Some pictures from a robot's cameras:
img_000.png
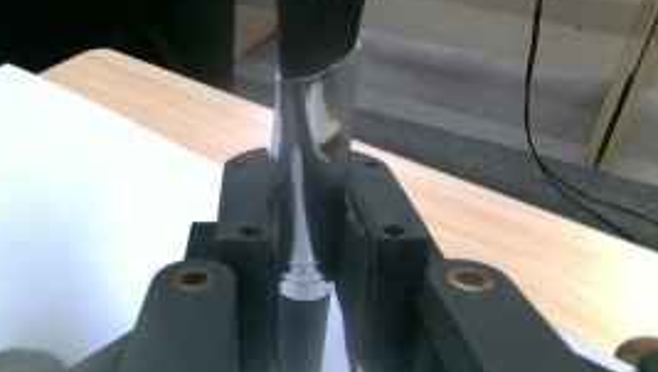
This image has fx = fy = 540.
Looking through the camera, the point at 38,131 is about 15.2 inches away.
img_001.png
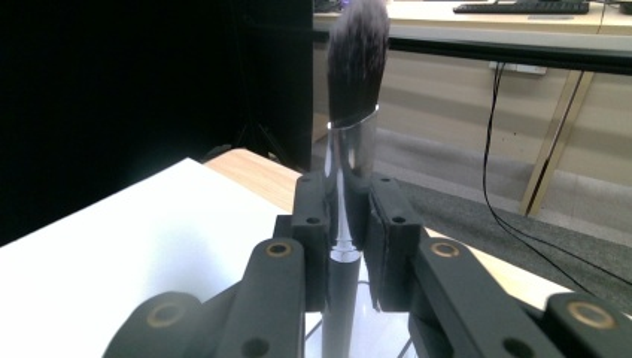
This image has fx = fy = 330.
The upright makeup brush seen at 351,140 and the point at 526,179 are 63.4 inches apart.
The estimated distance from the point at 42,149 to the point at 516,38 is 47.4 inches.
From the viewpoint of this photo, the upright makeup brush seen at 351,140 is 3.1 inches away.
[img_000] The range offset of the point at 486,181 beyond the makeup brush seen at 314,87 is 52.9 inches.
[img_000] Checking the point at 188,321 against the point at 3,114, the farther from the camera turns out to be the point at 3,114.
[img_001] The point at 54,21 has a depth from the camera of 28.4 inches.
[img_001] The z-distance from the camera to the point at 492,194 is 57.5 inches.
